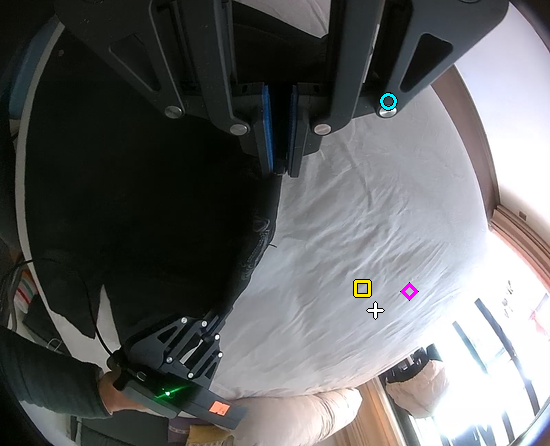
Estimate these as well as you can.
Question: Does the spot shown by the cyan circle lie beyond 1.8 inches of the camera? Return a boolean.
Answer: true

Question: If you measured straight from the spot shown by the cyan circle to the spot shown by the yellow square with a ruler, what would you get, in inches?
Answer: 15.8

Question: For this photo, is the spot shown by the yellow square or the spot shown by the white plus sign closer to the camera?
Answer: spot shown by the yellow square

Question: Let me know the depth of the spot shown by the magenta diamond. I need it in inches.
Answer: 17.7

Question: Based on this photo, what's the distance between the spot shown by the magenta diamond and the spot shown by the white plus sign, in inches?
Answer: 4.1

